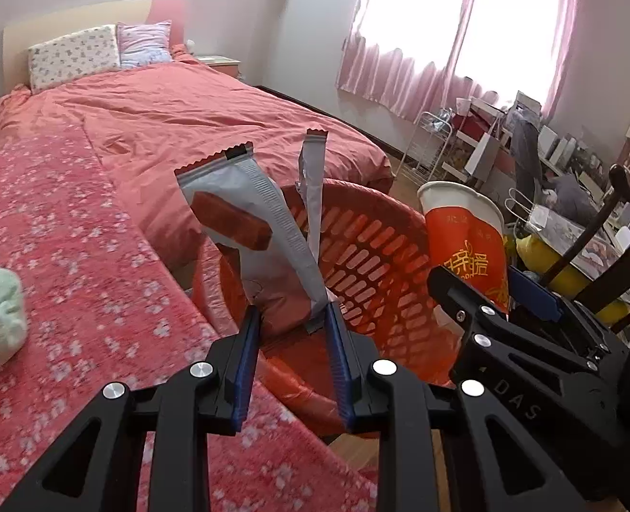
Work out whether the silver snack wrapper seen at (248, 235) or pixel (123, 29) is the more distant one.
pixel (123, 29)
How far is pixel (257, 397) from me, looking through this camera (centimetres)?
approx. 14.9 cm
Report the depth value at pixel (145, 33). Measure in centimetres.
approx. 142.6 cm
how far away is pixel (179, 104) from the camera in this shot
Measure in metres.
approx. 1.084 m
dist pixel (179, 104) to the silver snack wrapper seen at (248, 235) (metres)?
approx. 1.322 m
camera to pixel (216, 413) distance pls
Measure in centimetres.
approx. 6.1 cm
